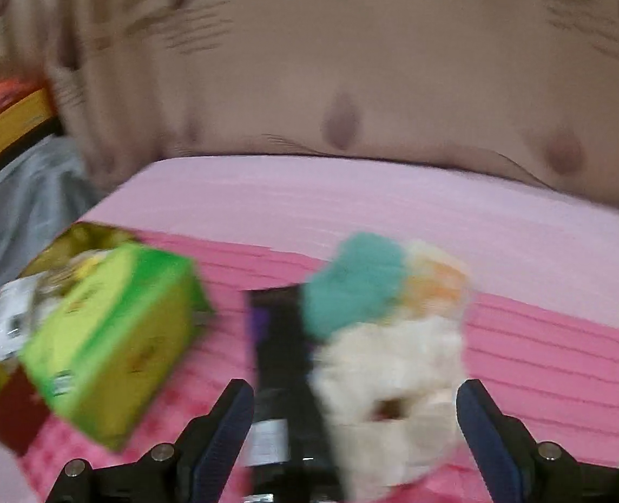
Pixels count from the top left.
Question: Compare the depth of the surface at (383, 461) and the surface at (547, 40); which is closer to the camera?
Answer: The surface at (383, 461)

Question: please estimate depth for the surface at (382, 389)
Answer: 133 mm

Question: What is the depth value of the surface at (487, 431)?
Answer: 72 mm

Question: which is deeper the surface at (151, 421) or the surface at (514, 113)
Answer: The surface at (514, 113)

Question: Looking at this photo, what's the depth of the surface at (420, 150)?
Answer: 389 mm

